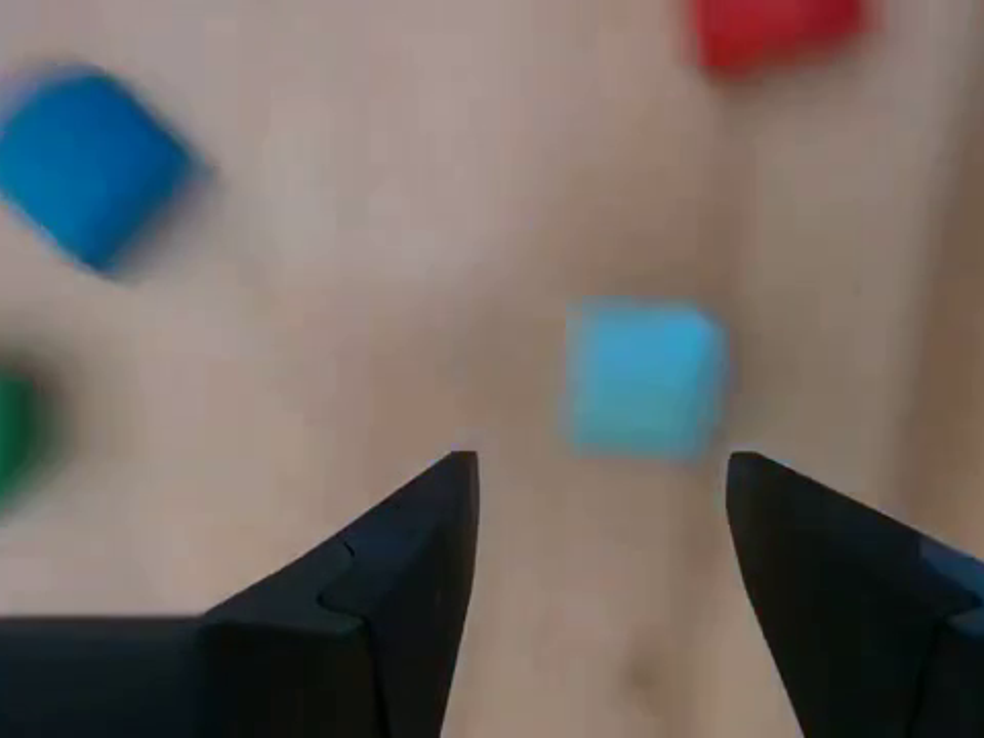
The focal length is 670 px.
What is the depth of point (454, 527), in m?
0.088
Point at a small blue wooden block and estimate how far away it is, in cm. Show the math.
Pixel: (89, 165)
Opposite edges: (33, 221), (139, 103)
Size in pixels = √((139 - 33)² + (221 - 103)²) = 159 px
Actual size ≈ 3.3 cm
Depth = focal length × actual size / size in pixels = 670 × 3.3 / 159 = 13.9 cm
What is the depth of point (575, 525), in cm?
16.7
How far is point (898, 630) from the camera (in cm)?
6.2
